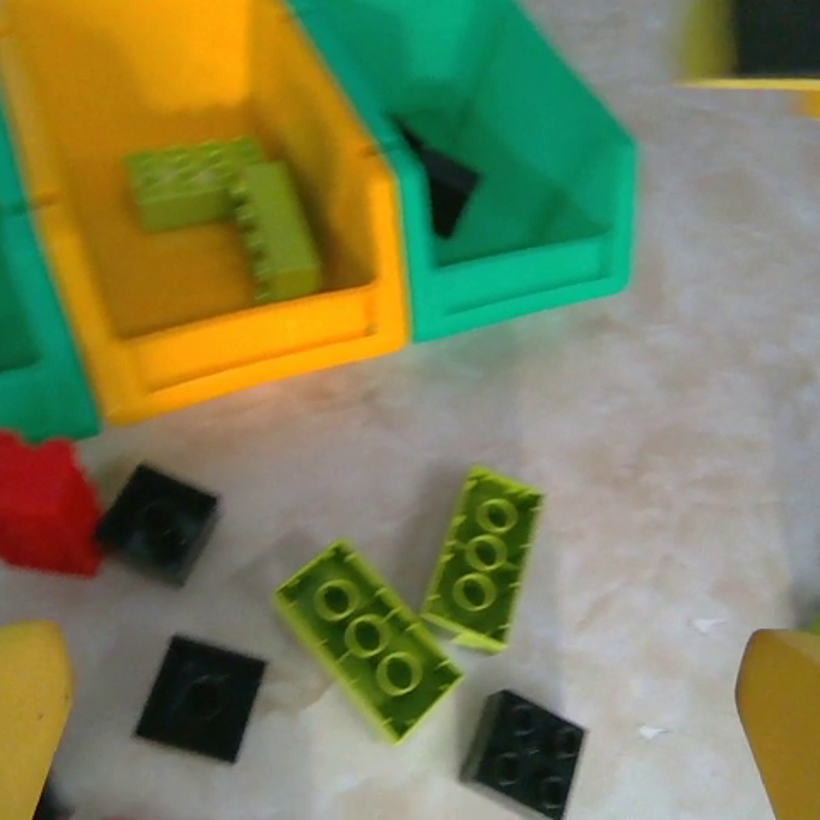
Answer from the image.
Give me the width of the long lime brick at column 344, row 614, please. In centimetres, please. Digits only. 3.4
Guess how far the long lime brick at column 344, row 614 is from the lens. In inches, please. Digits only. 9.0
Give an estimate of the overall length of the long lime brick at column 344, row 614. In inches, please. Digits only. 2.5
